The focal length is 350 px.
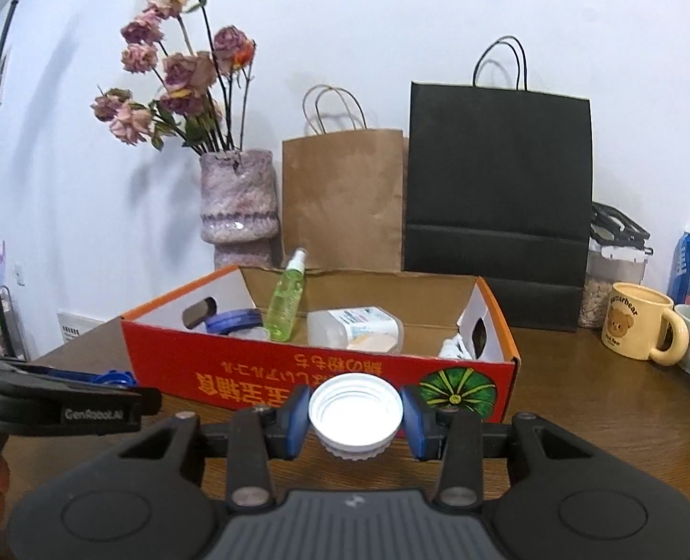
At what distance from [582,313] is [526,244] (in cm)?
13.8

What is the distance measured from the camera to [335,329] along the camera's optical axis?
33.3 centimetres

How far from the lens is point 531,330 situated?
0.424 m

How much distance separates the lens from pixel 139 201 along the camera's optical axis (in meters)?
0.732

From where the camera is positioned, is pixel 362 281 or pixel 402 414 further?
pixel 362 281

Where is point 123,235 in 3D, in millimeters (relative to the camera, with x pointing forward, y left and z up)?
(773, 564, 124)

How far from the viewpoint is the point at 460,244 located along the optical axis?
0.446m

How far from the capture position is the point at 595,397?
26.2 centimetres

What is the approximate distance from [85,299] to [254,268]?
2.625 ft

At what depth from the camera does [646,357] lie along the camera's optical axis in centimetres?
31.3

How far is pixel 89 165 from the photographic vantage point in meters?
0.763

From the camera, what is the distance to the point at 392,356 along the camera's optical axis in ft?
0.710

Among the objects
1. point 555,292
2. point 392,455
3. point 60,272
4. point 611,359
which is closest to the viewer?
point 392,455

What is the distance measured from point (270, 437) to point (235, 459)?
23 mm

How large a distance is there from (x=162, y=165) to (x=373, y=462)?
74.5 centimetres

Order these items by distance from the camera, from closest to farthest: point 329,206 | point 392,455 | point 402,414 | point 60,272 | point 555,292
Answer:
point 402,414 < point 392,455 < point 555,292 < point 329,206 < point 60,272

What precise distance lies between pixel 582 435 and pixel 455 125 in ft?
1.271

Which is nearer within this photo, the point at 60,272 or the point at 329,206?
the point at 329,206

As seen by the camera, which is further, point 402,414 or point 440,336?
point 440,336

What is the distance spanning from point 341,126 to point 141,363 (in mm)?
476

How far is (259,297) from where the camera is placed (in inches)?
19.33

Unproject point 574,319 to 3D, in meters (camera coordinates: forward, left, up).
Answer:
(0.411, -0.315, -0.049)

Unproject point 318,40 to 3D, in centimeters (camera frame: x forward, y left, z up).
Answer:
(53.3, 5.1, 43.5)
